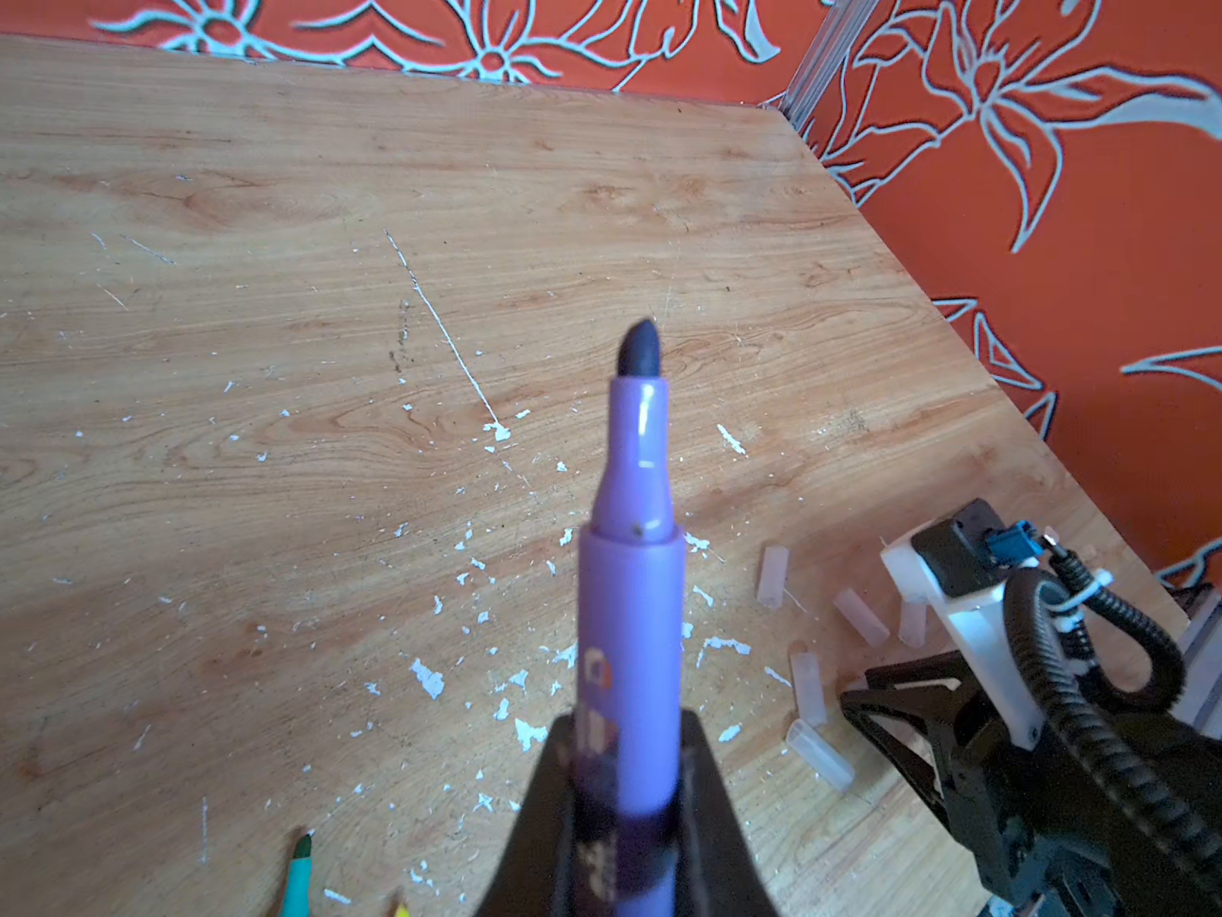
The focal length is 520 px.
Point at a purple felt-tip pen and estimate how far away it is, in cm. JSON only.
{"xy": [629, 619], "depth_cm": 6.7}
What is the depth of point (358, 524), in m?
0.278
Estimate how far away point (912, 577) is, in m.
0.247
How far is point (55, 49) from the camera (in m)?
0.361
